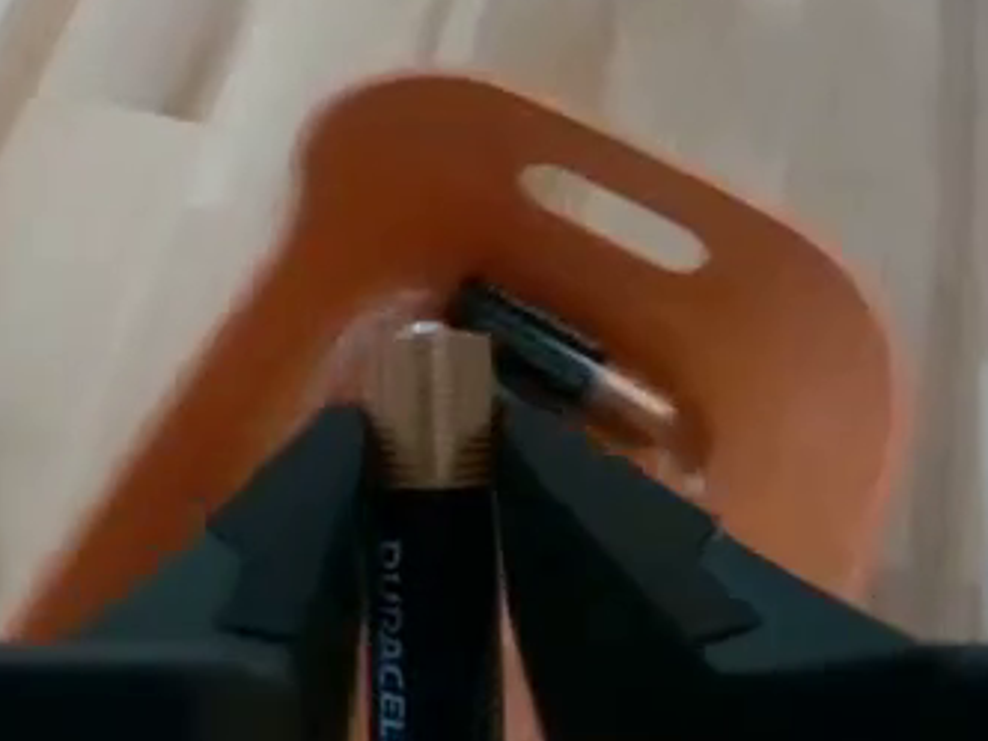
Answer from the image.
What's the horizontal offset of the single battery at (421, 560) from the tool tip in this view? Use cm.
0.4 cm to the left.
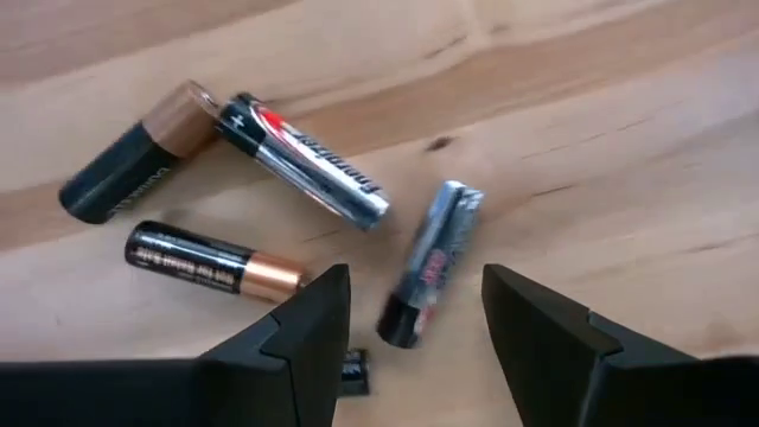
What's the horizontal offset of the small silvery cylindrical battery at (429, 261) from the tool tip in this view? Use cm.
0.4 cm to the right.
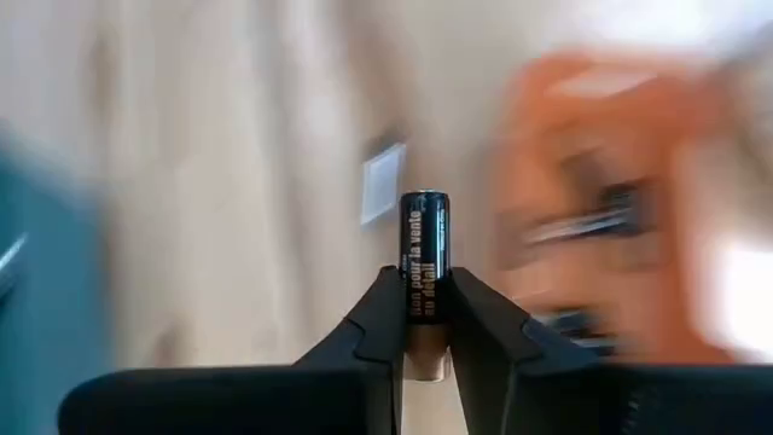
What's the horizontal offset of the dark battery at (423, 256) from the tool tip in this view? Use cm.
0.2 cm to the left.
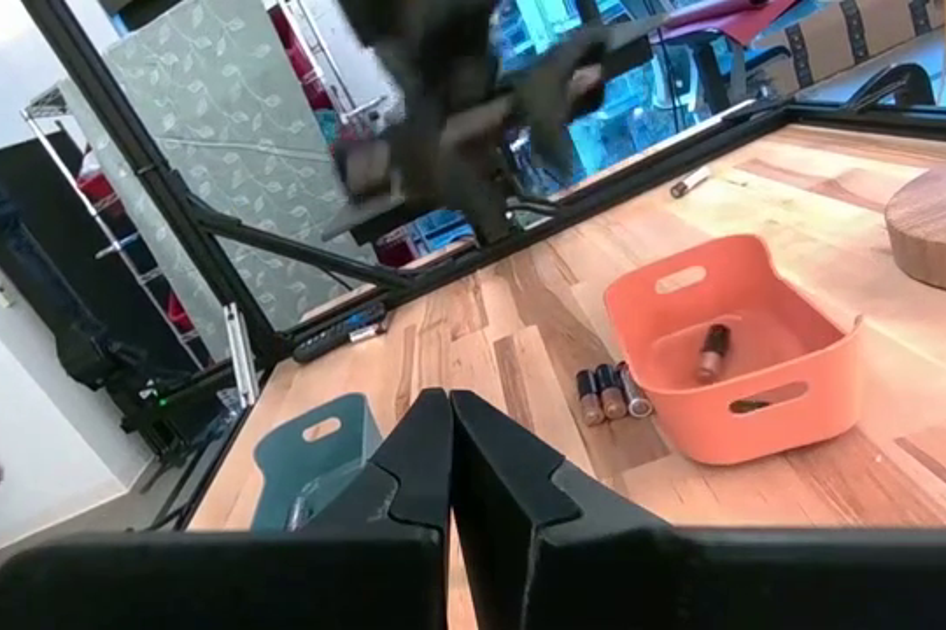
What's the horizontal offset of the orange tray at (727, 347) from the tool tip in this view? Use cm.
20.4 cm to the right.
